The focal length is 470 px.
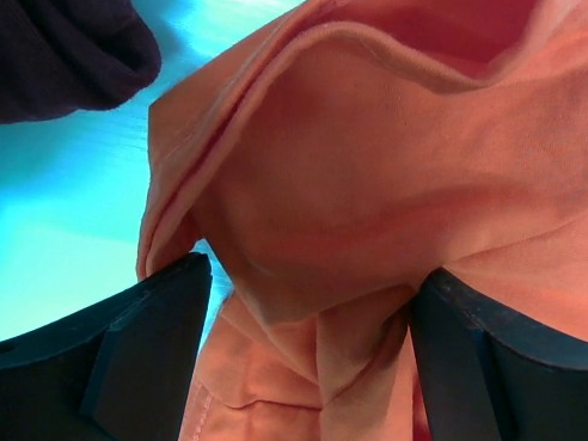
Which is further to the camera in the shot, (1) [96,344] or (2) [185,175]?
(2) [185,175]

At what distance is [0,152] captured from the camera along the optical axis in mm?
151

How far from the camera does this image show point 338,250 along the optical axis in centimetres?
13.2

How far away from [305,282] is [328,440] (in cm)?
5.7

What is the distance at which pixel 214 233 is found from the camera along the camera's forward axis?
14.1 cm

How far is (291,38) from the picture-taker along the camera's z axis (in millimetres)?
115

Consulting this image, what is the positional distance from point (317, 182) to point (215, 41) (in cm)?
4.6

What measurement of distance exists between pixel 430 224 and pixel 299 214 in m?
0.037

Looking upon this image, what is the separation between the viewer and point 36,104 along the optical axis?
0.357ft

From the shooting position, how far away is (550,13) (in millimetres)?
104

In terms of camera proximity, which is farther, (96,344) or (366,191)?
(366,191)

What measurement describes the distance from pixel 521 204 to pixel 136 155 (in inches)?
4.45

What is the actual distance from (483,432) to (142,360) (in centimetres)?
6.7

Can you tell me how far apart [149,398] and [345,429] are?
0.071 metres

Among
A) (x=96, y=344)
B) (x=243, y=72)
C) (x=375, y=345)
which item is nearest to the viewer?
(x=96, y=344)

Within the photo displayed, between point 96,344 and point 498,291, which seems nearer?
point 96,344

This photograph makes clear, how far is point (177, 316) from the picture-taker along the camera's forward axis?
0.122 m

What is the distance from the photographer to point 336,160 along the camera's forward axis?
0.418ft

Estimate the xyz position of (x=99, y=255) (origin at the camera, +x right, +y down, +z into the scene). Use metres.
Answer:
(-0.067, 0.012, 0.166)

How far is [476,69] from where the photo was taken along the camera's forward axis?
4.43 inches

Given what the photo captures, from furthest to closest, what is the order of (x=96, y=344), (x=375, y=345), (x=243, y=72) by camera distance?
(x=375, y=345) → (x=243, y=72) → (x=96, y=344)

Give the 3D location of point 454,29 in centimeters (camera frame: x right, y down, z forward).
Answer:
(3.9, -4.7, 11.1)

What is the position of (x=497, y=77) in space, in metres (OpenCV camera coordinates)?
(0.051, -0.036, 0.112)
